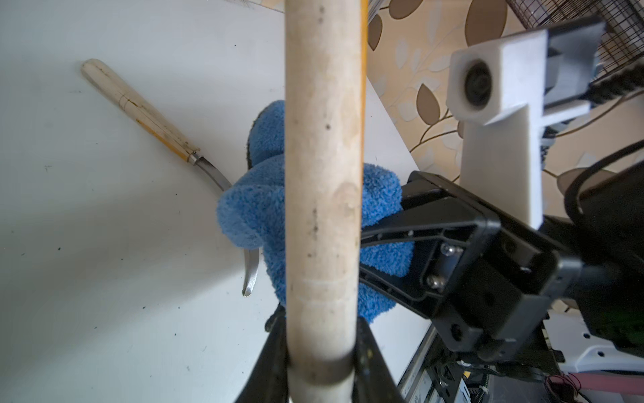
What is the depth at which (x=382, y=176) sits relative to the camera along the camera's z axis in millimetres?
114

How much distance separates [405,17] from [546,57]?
69.3 centimetres

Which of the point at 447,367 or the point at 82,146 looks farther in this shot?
the point at 447,367

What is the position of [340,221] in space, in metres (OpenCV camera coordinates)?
(0.005, 0.005, 0.058)

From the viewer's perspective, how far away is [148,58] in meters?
0.291

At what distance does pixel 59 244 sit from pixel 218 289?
0.427ft

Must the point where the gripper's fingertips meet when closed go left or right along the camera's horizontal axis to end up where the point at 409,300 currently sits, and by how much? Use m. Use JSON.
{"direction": "right", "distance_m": 0.050}

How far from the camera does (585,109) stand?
0.106 metres

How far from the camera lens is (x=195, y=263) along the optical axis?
0.233 metres

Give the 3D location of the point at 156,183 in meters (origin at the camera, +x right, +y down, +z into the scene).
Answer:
(-0.178, -0.018, 0.241)

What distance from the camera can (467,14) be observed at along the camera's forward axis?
538mm

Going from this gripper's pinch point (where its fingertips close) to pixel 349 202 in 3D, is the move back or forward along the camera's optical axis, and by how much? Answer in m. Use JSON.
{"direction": "back", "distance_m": 0.037}

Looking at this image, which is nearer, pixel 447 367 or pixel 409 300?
pixel 409 300

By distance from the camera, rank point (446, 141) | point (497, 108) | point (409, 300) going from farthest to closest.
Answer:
point (446, 141)
point (409, 300)
point (497, 108)

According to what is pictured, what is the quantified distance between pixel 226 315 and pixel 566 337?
1.449 ft

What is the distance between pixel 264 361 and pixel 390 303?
0.095 meters

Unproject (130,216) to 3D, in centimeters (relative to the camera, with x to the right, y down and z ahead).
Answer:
(-18.4, 1.4, 21.7)

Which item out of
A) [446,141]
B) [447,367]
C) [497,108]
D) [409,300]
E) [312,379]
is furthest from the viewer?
[446,141]

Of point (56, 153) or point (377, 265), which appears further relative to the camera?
point (56, 153)

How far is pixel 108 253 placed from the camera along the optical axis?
0.652 feet

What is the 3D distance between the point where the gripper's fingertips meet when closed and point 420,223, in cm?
6.6

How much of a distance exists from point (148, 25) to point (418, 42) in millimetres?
623

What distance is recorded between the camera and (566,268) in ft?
0.320

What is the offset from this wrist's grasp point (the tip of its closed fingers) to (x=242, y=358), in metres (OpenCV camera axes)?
(-0.079, 0.098, 0.130)

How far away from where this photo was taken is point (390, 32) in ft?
2.175

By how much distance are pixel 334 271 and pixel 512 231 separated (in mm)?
105

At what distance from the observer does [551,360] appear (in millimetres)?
298
